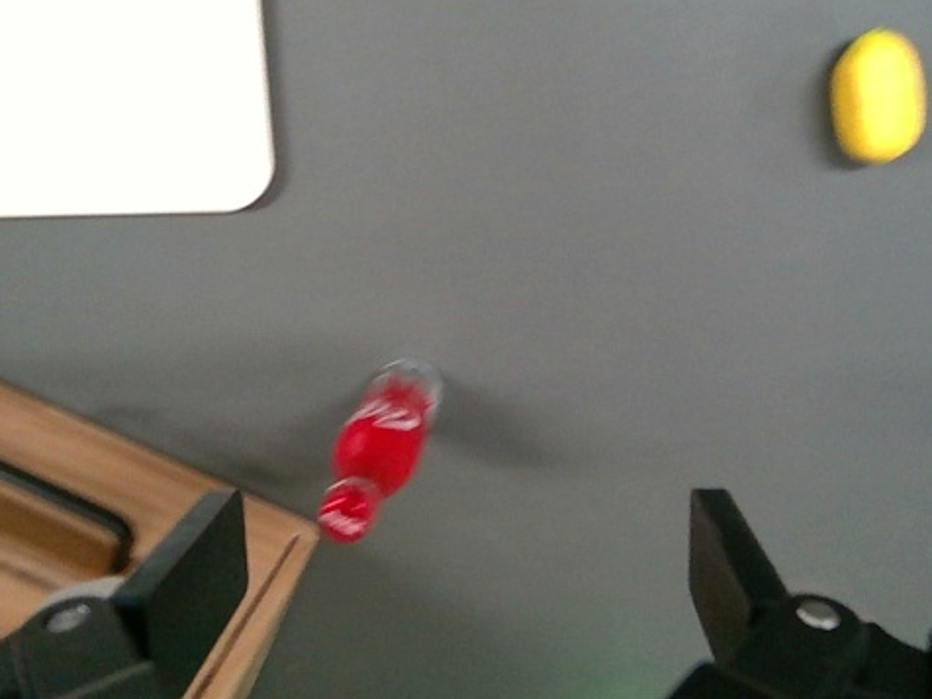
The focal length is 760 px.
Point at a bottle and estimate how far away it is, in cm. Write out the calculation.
Pixel: (376, 451)
Edges: (341, 436), (416, 464)
Apparent span = √((416 - 341)² + (464 - 436)²) = 80 px
Actual span ≈ 5.0 cm
Depth = focal length · actual span / apparent span = 760 · 5.0 / 80 = 47.5 cm
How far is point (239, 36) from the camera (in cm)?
53.0
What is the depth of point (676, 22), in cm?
52.5
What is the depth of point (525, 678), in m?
0.626
